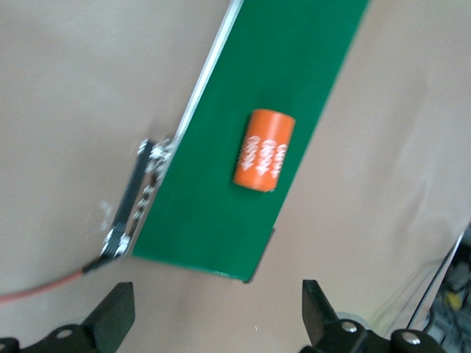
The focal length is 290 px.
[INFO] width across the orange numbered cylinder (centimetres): 5
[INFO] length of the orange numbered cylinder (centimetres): 9
